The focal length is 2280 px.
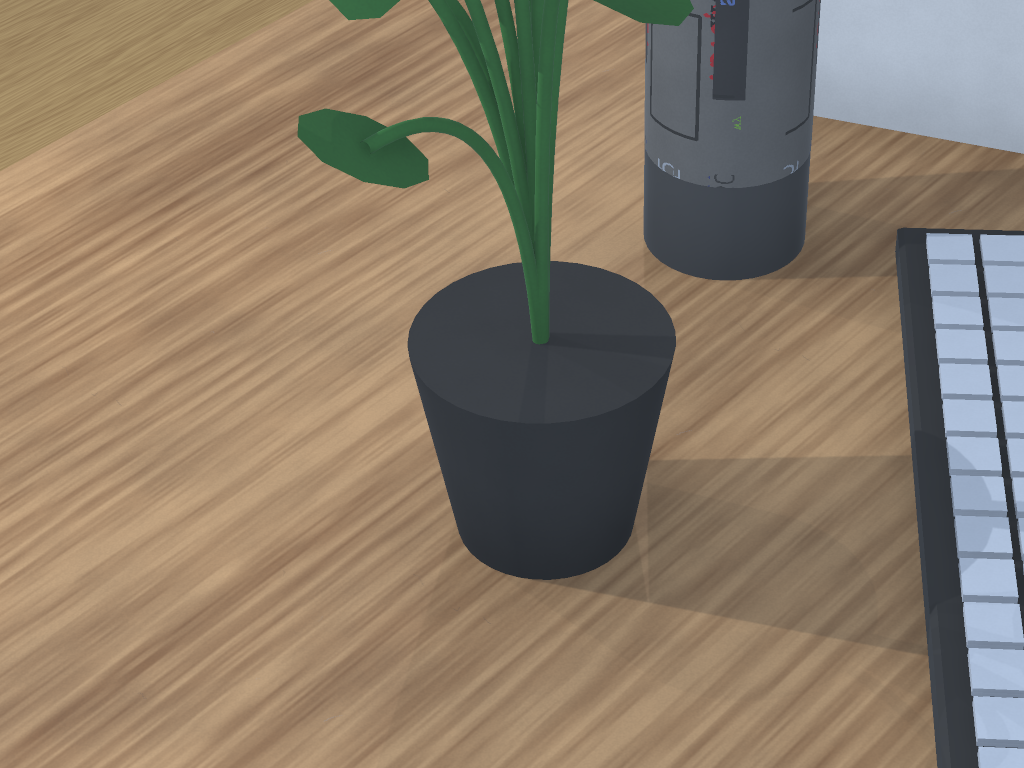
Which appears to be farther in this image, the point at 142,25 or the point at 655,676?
the point at 142,25

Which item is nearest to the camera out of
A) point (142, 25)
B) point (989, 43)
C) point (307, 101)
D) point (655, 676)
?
point (655, 676)

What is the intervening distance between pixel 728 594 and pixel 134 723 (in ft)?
0.599

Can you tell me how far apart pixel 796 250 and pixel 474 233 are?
120mm

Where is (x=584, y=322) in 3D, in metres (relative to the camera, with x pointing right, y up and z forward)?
(0.022, 0.019, 0.687)

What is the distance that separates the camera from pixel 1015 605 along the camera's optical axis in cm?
66.6

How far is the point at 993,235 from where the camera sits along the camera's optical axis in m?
0.814

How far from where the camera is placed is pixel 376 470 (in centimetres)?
74.8

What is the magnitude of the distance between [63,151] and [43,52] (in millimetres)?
1540

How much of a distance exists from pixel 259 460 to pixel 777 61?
8.67 inches

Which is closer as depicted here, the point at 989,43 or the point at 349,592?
the point at 349,592

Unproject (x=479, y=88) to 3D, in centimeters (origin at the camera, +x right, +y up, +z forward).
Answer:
(-0.9, 8.1, 62.7)

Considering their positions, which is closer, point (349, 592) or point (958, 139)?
point (349, 592)

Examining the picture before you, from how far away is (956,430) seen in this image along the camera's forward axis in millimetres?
729

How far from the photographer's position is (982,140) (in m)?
0.890

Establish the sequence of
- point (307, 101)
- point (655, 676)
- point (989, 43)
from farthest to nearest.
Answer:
point (307, 101) → point (989, 43) → point (655, 676)

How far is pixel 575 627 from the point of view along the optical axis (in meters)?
0.688

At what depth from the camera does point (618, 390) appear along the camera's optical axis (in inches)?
26.03

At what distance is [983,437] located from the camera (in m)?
0.730

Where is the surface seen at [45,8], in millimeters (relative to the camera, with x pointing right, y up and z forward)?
(-504, 406, 2467)

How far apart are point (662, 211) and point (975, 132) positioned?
0.484ft

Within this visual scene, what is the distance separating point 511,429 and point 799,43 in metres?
0.202

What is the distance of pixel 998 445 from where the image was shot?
723 millimetres
